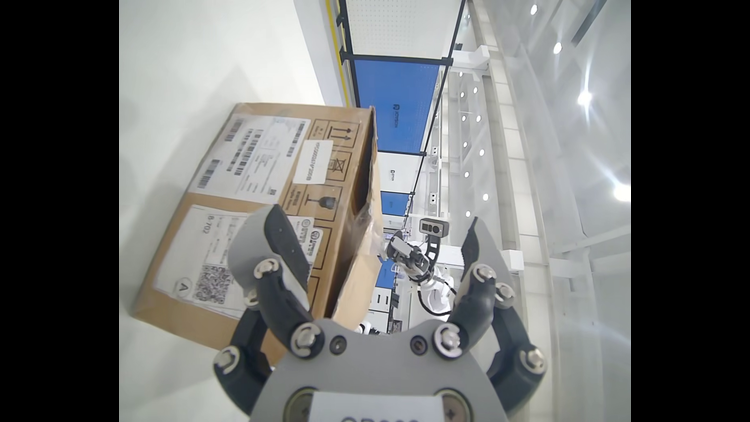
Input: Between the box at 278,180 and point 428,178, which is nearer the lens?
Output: the box at 278,180
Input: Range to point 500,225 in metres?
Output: 4.91 meters
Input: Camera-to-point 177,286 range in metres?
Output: 0.14 meters
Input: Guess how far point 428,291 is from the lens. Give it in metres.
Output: 0.46 meters
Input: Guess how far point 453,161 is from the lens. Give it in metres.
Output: 6.45 meters
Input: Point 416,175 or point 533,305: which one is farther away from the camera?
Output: point 533,305
